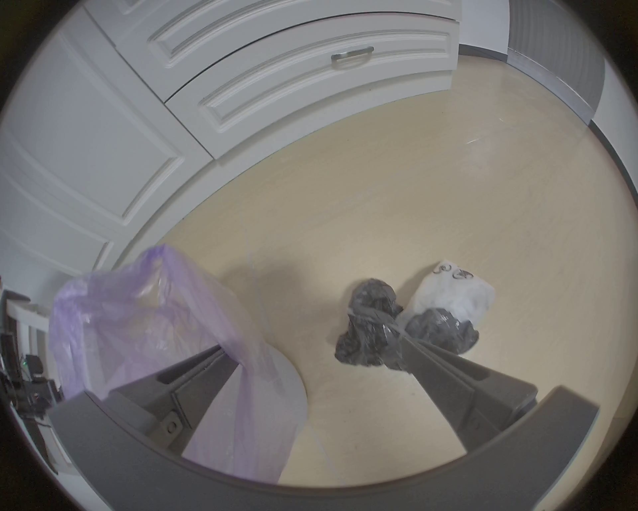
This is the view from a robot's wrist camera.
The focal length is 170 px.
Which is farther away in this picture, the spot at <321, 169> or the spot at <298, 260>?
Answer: spot at <321, 169>
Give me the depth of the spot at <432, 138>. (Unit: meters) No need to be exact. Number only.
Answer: 0.30
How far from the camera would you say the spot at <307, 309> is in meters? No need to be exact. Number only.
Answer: 0.25
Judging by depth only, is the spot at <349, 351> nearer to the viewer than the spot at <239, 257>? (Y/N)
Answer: Y
